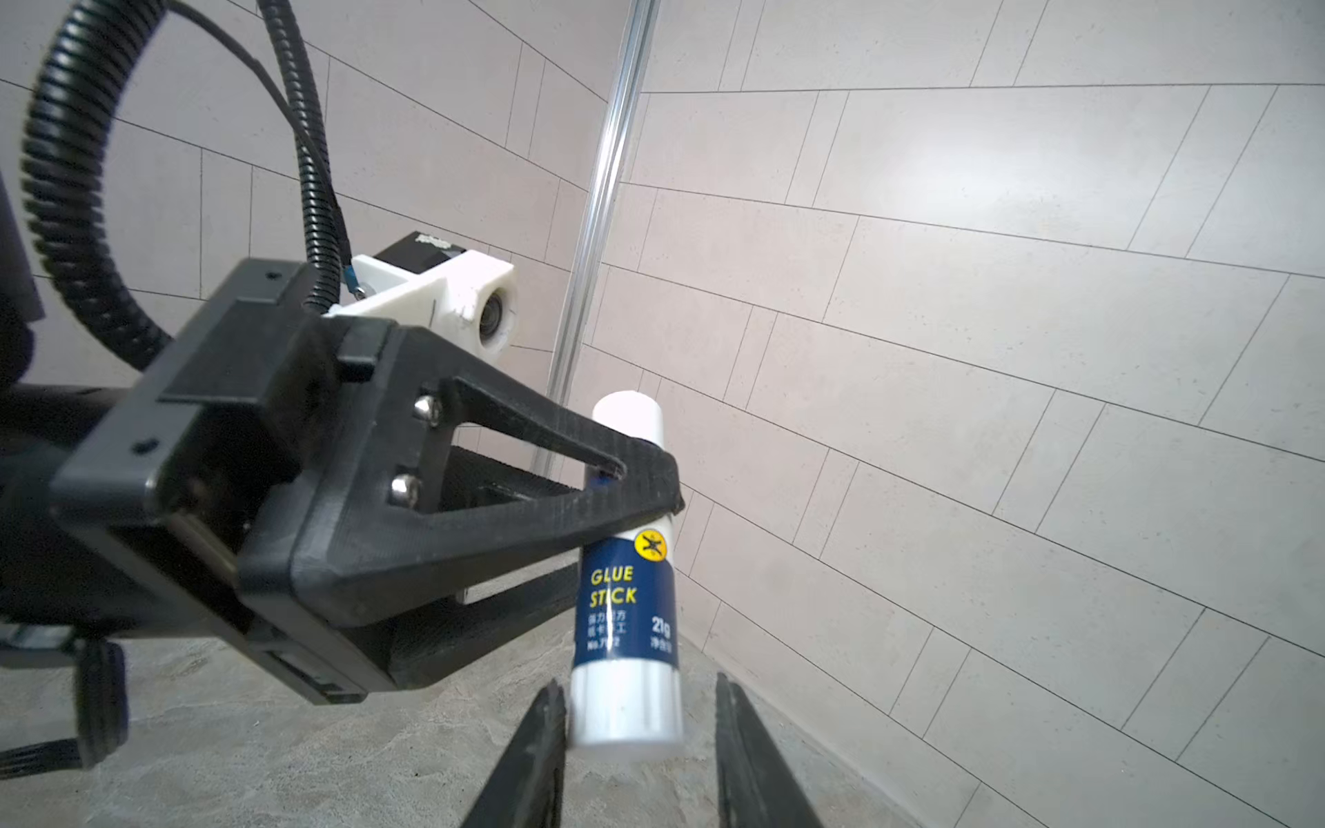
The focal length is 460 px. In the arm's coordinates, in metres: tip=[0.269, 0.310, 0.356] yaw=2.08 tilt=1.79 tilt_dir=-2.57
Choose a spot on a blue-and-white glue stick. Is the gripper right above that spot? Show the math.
Blue-and-white glue stick: at (629, 595)
Spot straight below the gripper: (632, 715)
Gap right in the image ≈ -0.005 m
Gap up in the image ≈ 0.019 m
Image right, in the arm's axes = (cos(yaw), sin(yaw)) = (cos(2.08), sin(2.08)) = (-0.487, 0.873)
Image up, in the arm's axes = (-sin(yaw), cos(yaw)) = (-0.873, -0.487)
Move = gap right × image right + gap up × image up = -0.005 × (-0.487, 0.873) + 0.019 × (-0.873, -0.487) = (-0.014, -0.014) m
New position = tip + move = (0.269, 0.310) + (-0.014, -0.014) = (0.255, 0.296) m
Distance to move = √((-0.014)² + (-0.014)²) = 0.01980 m
Lined up (within 0.02 m)? 0.01980 < 0.02, so yes
